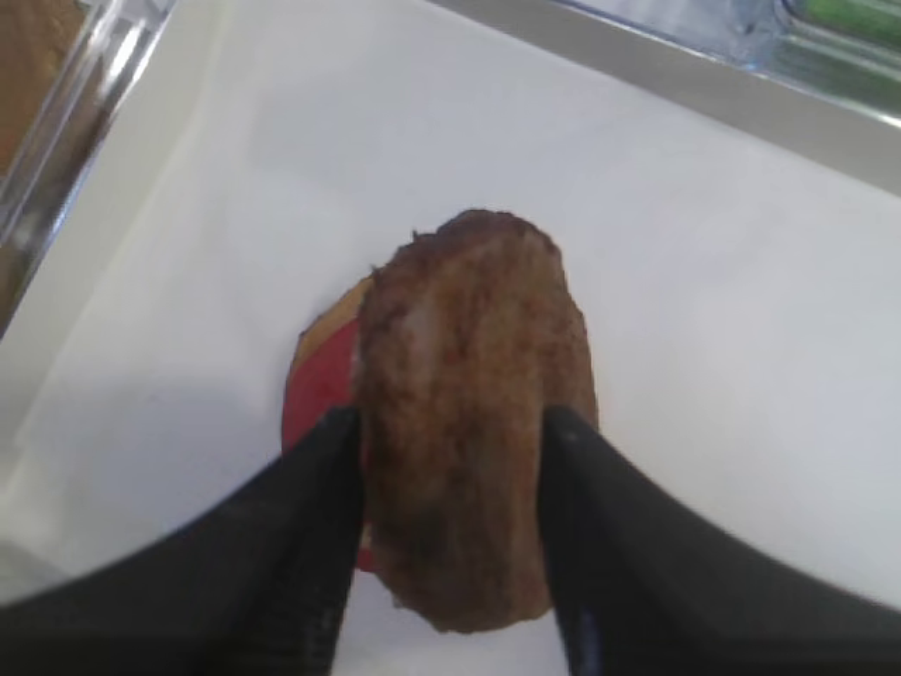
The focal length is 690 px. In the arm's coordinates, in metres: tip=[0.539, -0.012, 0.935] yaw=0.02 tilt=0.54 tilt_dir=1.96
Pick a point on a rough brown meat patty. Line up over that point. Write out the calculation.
Rough brown meat patty: at (465, 424)
Spot straight below the gripper: (451, 457)
Gap right in the image ≈ 0.002 m
Gap up in the image ≈ 0.006 m
Image right, in the arm's axes = (cos(yaw), sin(yaw)) = (cos(0.02), sin(0.02)) = (1.000, 0.020)
Image up, in the arm's axes = (-sin(yaw), cos(yaw)) = (-0.020, 1.000)
Move = gap right × image right + gap up × image up = 0.002 × (1.000, 0.020) + 0.006 × (-0.020, 1.000) = (0.002, 0.006) m
Goal = tip + move = (0.539, -0.012) + (0.002, 0.006) = (0.541, -0.006) m
Distance to move = √(0.002² + 0.006²) = 0.006 m
Lined up already (within 0.02 m)? 0.006 < 0.02, so yes
